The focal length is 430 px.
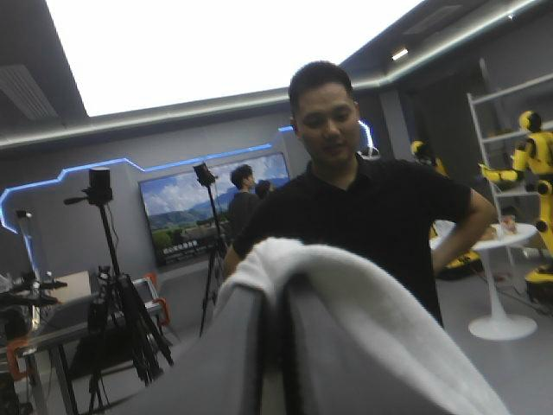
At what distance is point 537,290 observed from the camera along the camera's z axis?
339.1cm

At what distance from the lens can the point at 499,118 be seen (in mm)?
4217

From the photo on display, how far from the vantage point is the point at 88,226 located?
14.065ft

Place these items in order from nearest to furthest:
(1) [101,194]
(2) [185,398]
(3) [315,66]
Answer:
(2) [185,398] < (3) [315,66] < (1) [101,194]

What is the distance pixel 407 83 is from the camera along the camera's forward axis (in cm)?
485.4

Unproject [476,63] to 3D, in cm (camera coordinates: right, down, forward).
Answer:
(203.2, -122.8, 431.2)

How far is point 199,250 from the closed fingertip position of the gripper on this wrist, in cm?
449.5

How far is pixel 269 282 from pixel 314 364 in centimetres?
3.4

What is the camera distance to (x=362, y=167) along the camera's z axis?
897mm

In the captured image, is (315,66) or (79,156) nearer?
(315,66)

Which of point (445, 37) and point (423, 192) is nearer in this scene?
point (423, 192)

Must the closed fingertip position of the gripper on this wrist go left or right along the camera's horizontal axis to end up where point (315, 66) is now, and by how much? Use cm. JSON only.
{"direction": "right", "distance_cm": 8.2}

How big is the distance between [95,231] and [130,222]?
1.092 feet

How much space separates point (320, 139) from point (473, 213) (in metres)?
0.390

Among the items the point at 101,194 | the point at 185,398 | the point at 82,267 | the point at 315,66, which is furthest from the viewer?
the point at 82,267

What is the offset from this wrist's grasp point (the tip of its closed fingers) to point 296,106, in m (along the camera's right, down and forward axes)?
(0.045, -0.189, 0.727)

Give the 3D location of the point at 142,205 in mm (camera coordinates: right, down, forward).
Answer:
(-1361, 199, 4452)

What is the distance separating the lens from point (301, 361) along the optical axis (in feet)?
0.242

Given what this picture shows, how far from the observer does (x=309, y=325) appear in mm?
86

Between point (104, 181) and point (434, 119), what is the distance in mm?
3614

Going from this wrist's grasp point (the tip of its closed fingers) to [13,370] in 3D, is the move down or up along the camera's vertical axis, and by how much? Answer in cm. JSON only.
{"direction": "down", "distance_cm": 96.4}

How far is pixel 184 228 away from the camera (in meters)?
4.496

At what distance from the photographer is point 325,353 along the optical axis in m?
0.076

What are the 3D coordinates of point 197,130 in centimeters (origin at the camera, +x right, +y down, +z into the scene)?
(-82.4, -61.3, 465.8)

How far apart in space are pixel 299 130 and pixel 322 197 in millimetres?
144

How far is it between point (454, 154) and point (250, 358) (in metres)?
4.866

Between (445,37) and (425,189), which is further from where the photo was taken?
(445,37)
